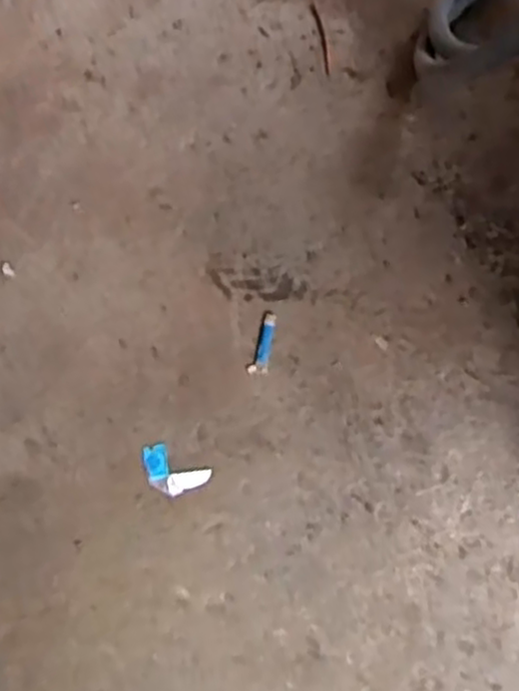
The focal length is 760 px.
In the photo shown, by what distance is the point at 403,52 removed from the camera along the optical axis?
624 mm

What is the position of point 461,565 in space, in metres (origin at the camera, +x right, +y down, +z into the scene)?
(0.128, 0.139, 0.490)

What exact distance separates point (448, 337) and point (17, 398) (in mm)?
305

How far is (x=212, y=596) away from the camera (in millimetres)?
476

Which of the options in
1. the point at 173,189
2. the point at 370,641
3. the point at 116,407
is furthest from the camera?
the point at 173,189

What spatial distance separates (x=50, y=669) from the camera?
18.00 inches

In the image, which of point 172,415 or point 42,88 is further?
point 42,88

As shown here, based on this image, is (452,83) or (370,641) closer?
(370,641)

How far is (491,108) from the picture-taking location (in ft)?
1.97

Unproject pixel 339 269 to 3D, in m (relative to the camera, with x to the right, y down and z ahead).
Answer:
(0.060, -0.057, 0.560)

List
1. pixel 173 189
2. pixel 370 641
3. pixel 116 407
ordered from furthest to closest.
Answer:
1. pixel 173 189
2. pixel 116 407
3. pixel 370 641

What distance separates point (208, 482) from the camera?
0.50 metres

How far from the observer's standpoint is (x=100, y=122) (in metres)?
0.60

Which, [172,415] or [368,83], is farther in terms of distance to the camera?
[368,83]

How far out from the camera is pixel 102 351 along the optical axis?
1.738 ft

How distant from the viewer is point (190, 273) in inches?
21.66

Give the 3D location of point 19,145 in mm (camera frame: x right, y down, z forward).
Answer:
(-189, -158, 584)

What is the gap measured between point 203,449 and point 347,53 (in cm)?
35.7

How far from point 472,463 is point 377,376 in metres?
0.09

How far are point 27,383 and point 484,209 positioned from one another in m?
0.36

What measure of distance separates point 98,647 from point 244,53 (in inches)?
18.34

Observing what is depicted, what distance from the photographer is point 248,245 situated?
0.56m

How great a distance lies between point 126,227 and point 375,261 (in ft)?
0.62
